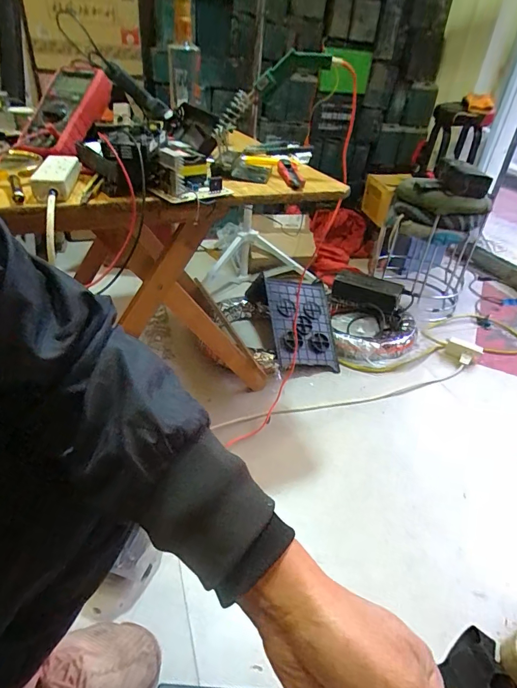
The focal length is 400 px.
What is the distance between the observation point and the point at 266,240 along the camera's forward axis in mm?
1430

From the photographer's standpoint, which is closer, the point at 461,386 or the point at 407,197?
the point at 461,386

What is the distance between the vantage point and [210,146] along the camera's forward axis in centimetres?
75.2

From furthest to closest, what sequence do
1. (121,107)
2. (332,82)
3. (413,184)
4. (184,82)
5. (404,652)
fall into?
(332,82) > (413,184) > (184,82) > (121,107) > (404,652)

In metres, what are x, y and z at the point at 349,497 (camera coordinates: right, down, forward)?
(0.194, 0.326, 0.853)

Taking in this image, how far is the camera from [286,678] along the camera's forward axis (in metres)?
0.245

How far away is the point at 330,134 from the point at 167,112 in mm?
989

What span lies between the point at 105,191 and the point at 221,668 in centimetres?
71.1

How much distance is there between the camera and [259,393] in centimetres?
104.2

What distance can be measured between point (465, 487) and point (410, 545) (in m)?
0.197

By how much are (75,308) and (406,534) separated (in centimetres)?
77.4

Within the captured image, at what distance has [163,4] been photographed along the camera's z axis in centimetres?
126.9

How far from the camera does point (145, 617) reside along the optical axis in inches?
24.76

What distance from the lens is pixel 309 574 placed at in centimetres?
25.0

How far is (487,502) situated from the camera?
2.746 ft

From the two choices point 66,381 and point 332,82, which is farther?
point 332,82

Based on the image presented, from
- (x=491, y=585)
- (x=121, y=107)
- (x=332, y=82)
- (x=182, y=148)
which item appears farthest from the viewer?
(x=332, y=82)

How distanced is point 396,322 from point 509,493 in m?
0.585

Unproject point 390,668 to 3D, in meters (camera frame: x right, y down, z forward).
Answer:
(0.070, 0.173, 0.214)

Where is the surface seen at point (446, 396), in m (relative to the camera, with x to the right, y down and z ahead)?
(0.513, 0.144, 1.098)

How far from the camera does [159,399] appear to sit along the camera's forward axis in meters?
0.272

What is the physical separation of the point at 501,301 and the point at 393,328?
0.578 metres

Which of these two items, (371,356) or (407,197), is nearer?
(371,356)
